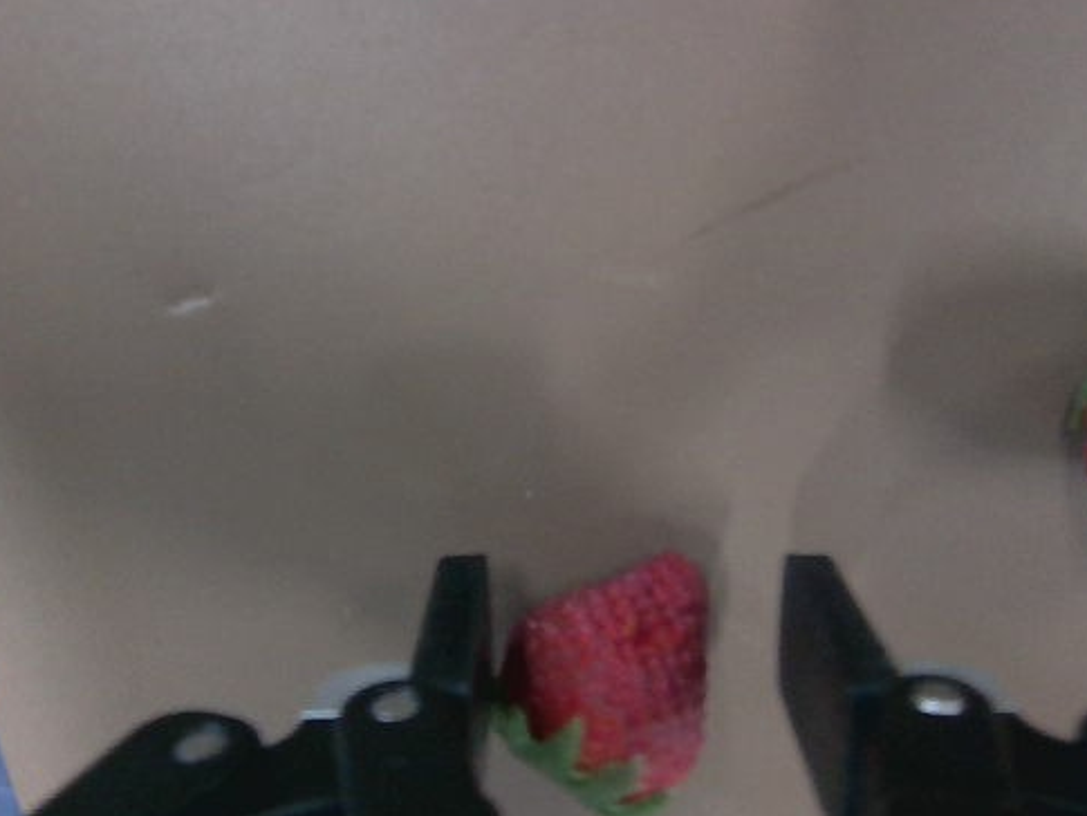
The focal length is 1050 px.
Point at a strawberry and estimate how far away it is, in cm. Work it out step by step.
Position in the image: (601, 678)
Edges: (597, 810), (604, 581)
Span in pixels = sqrt((604 - 597)**2 + (810 - 581)**2) = 229 px
True span ~ 3.1 cm
Distance = focal length * true span / span in pixels = 1050 * 3.1 / 229 = 14.2 cm
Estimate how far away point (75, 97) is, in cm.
12.9
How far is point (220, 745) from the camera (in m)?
0.105
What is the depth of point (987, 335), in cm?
14.6
